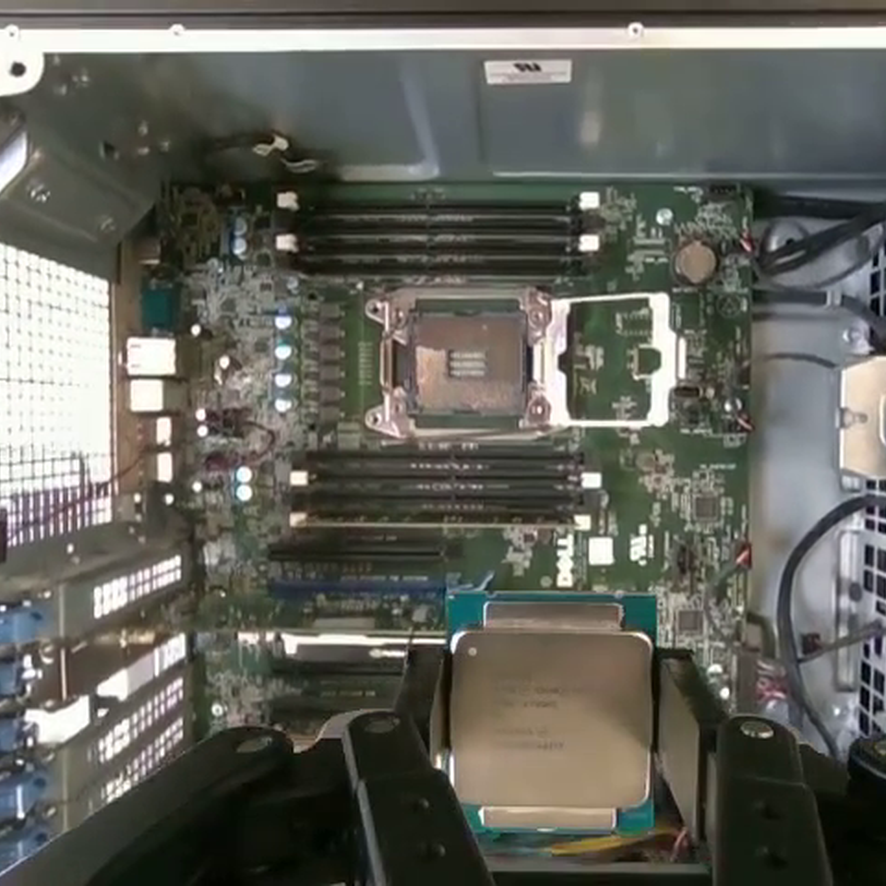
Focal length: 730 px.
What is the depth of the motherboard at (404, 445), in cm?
36.8
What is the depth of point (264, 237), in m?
0.37
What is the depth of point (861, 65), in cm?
23.9
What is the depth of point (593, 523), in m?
0.37
